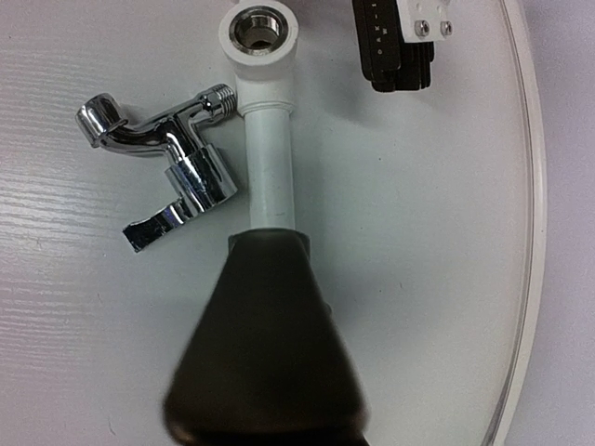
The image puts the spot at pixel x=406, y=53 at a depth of 124 millimeters.
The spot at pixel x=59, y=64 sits 134 millimeters from the camera.
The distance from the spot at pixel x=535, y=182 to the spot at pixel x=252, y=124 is 419 millimeters.
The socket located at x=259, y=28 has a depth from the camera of 148 millimeters.
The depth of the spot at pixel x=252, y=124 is 174 millimeters.
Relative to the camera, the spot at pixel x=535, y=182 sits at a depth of 365 millimeters.
